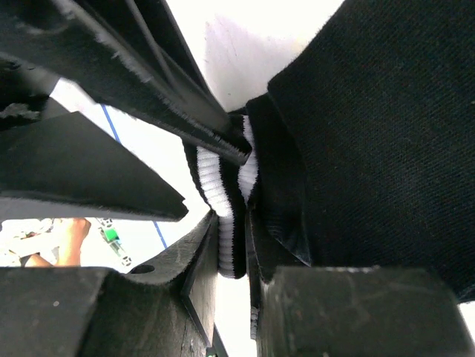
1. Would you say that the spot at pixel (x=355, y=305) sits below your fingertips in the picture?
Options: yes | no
yes
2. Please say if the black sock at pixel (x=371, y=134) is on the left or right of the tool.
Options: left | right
right
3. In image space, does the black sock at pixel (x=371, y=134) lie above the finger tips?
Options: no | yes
yes
